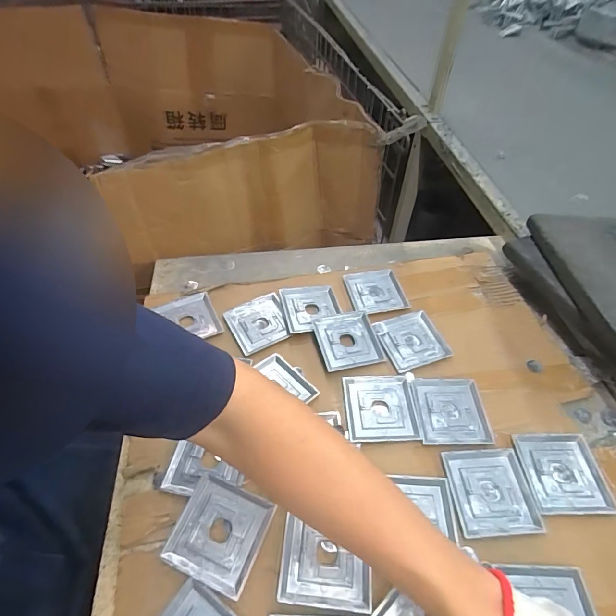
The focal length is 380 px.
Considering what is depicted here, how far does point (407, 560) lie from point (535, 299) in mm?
500

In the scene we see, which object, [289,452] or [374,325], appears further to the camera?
[374,325]

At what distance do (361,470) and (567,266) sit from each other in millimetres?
489

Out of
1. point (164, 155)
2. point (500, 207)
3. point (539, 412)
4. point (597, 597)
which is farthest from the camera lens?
point (500, 207)

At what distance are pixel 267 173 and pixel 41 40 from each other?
120.2 centimetres

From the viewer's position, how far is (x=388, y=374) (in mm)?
532

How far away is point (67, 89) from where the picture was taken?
140.5 centimetres

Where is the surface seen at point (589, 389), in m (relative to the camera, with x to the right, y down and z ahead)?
(0.391, 0.113, 0.527)

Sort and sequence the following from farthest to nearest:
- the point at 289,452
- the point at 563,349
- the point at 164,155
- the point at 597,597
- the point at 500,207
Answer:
the point at 500,207 > the point at 164,155 > the point at 563,349 > the point at 597,597 > the point at 289,452

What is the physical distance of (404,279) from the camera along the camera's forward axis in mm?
656

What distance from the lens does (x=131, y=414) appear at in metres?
0.258

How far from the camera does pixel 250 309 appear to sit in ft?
1.985

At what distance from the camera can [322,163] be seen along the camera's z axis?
2.530 ft

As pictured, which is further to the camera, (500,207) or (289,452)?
(500,207)

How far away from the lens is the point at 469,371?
537 mm

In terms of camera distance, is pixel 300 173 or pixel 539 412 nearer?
pixel 539 412

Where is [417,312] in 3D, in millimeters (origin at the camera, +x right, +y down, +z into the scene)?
(174, 7, 602)

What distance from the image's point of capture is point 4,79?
139.3 cm

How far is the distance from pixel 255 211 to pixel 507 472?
2.076 ft

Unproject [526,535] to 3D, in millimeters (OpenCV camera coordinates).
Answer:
(234, 244, 407)

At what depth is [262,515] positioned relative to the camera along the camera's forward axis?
40.9cm

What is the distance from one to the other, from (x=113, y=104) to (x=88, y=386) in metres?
1.534

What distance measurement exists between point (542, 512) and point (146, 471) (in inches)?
17.69
